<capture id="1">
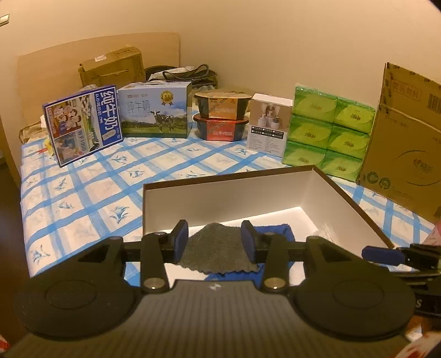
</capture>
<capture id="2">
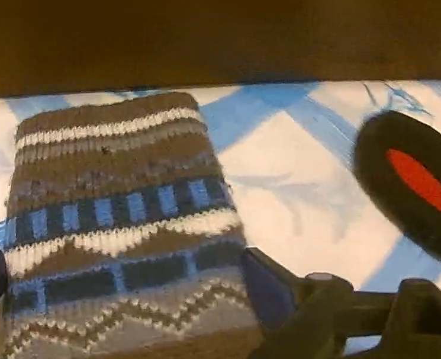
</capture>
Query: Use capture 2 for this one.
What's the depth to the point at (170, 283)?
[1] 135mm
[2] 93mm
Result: [1]
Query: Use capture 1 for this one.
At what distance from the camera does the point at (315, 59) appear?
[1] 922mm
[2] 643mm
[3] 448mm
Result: [1]
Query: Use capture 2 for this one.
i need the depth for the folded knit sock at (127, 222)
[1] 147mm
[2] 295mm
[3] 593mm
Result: [1]
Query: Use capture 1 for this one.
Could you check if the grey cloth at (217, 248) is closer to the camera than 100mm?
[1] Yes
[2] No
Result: [2]
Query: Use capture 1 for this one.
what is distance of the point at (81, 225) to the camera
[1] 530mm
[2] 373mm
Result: [2]
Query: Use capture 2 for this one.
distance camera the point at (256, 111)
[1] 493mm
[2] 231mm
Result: [2]
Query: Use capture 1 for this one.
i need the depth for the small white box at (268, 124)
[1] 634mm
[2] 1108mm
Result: [1]
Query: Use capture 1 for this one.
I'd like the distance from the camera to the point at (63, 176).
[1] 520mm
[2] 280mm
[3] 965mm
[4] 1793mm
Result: [1]
